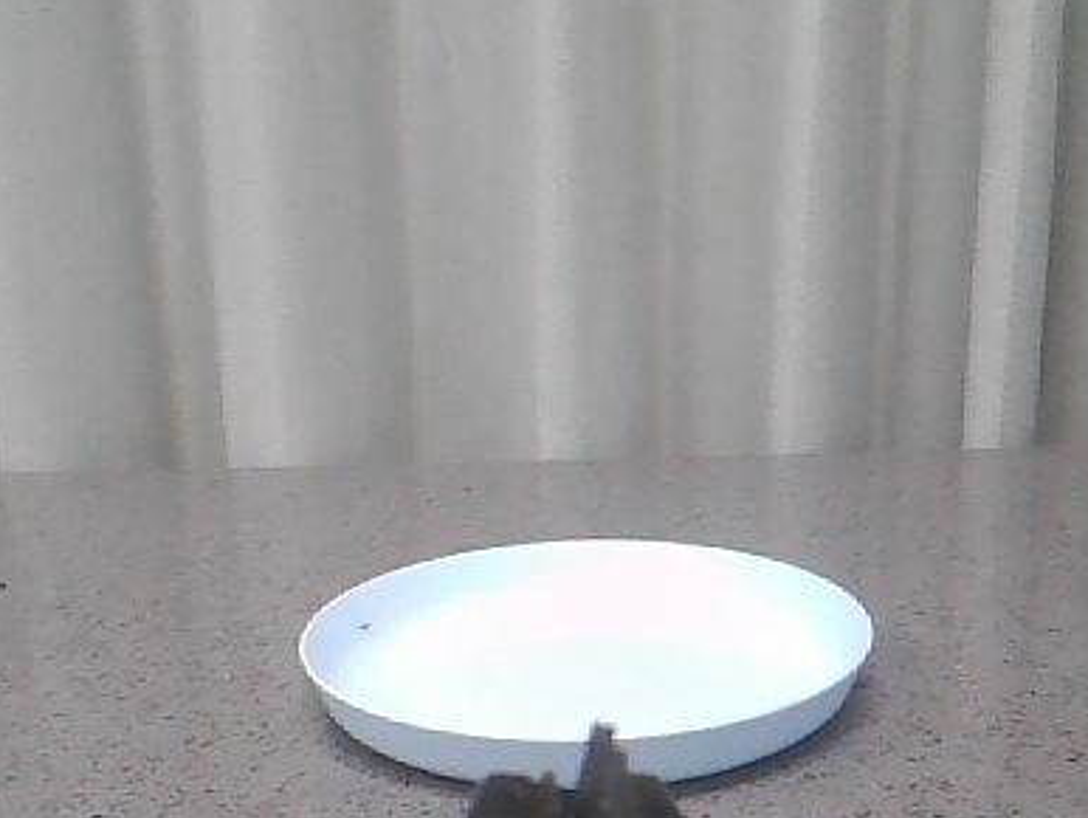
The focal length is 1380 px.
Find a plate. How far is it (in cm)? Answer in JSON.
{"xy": [472, 664], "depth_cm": 47.5}
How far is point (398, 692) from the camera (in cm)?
45.1
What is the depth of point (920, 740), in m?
0.409
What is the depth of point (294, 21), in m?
0.708
